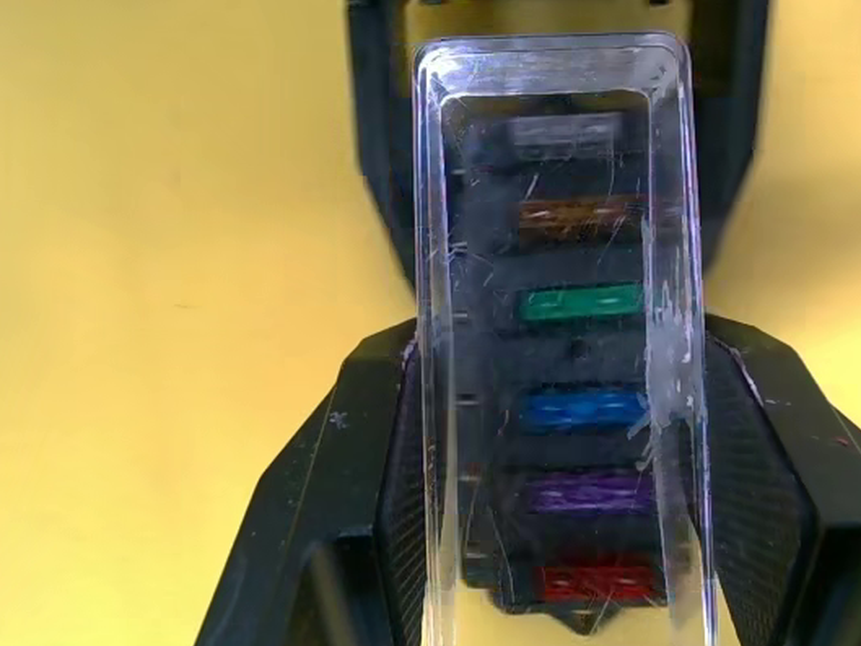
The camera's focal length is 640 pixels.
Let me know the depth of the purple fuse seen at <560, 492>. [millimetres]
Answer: 95 millimetres
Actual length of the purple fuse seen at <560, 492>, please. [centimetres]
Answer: 1.8 centimetres
